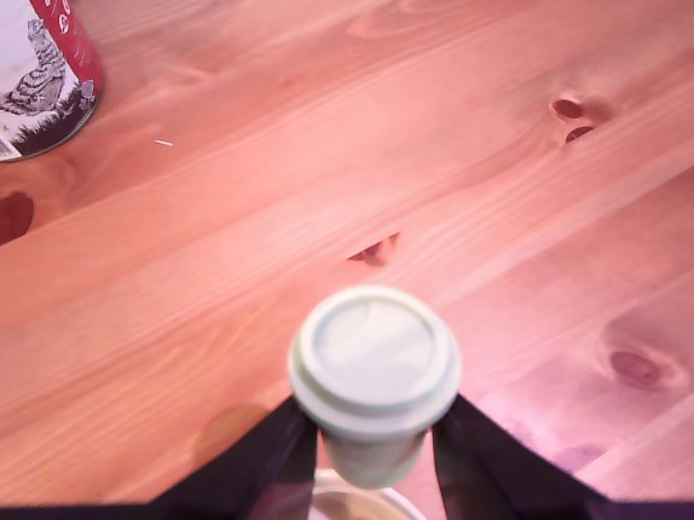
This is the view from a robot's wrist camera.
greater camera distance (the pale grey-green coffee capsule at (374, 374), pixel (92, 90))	Pixel (92, 90).
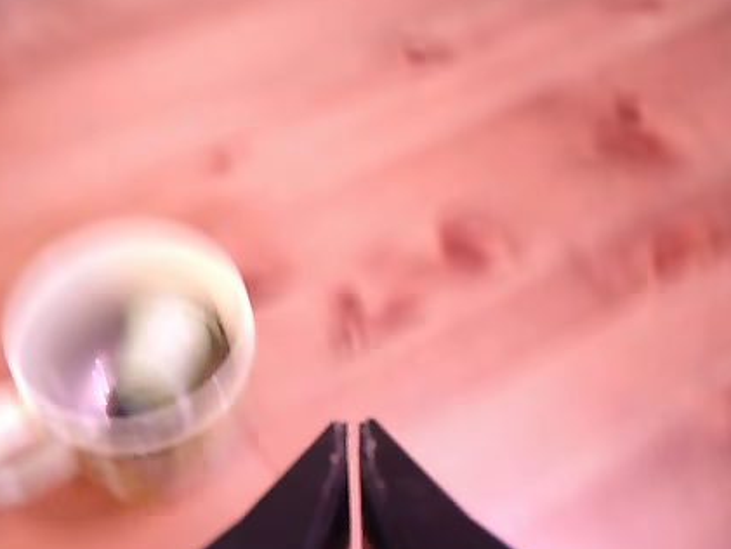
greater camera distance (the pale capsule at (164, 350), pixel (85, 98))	Pixel (85, 98).
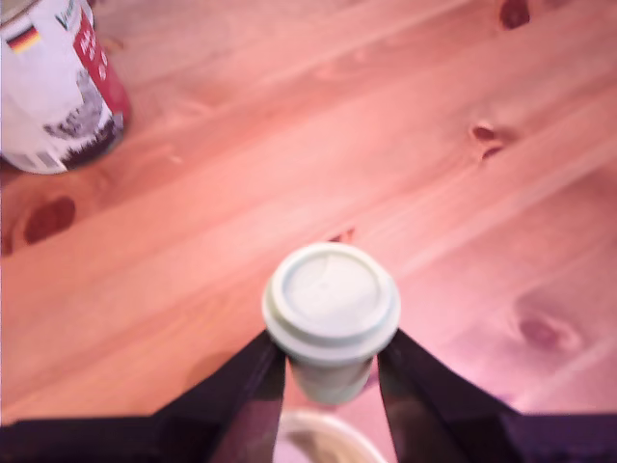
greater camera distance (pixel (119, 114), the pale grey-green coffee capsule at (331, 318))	Pixel (119, 114).
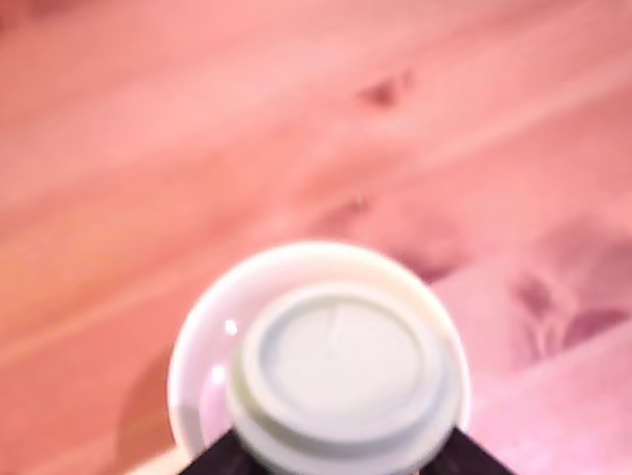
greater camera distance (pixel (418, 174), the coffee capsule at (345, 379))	Pixel (418, 174).
